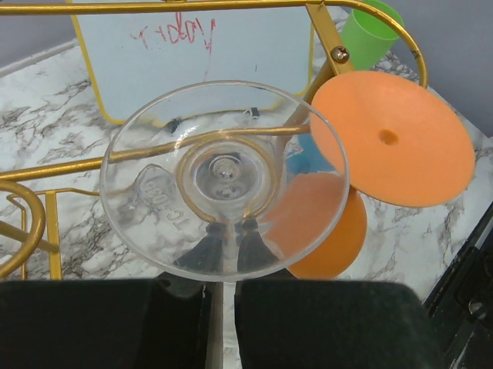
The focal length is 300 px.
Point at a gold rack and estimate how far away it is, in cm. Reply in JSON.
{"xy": [337, 63], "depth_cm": 15.4}
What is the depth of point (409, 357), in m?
0.029
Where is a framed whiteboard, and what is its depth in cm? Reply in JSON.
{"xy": [141, 57], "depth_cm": 42.2}
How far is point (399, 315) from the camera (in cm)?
3.1
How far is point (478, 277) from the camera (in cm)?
49.5
